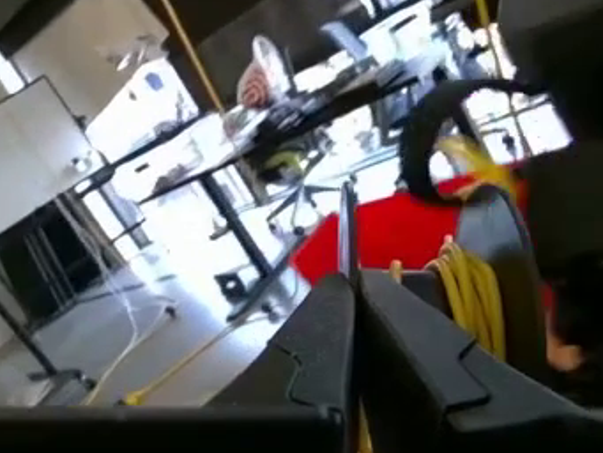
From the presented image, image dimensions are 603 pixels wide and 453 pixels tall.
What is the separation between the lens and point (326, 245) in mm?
638

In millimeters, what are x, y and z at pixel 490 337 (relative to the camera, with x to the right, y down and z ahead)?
(43, 25, 132)

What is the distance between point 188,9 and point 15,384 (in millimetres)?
2630

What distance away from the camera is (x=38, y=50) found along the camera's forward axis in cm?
412.8

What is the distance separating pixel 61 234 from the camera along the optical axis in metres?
4.706

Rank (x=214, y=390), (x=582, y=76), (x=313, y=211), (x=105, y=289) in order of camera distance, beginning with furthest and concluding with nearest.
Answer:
(x=105, y=289)
(x=313, y=211)
(x=214, y=390)
(x=582, y=76)

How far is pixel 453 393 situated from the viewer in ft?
0.203

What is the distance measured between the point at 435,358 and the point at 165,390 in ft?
9.454

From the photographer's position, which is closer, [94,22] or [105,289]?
[94,22]

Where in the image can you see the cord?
[474,296]

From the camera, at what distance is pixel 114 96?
13.553ft

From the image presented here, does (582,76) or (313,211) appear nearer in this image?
(582,76)

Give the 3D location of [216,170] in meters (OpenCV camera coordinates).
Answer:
(-0.387, -0.253, 2.584)

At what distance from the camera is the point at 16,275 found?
4523 millimetres

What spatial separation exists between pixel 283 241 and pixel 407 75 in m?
1.799

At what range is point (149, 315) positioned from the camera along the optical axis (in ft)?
12.642

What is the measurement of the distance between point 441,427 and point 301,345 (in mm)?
20

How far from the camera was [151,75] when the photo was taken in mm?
3924
